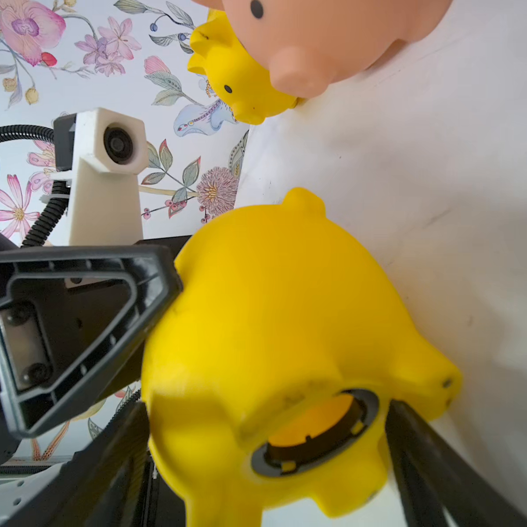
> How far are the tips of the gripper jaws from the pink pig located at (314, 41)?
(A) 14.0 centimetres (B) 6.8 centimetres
(A)
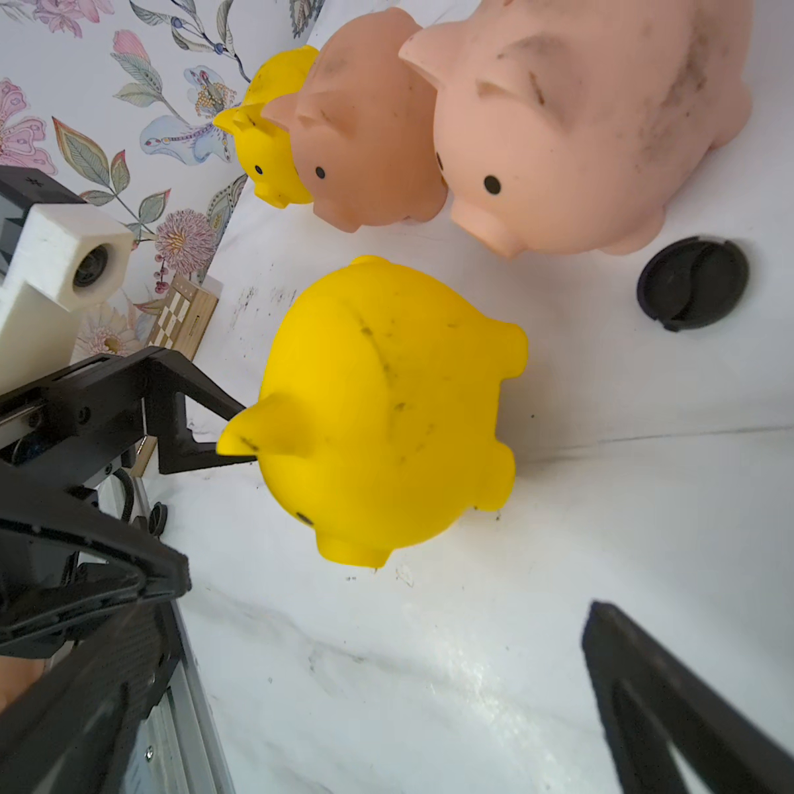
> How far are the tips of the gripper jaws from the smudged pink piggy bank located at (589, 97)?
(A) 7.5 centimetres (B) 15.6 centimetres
(B)
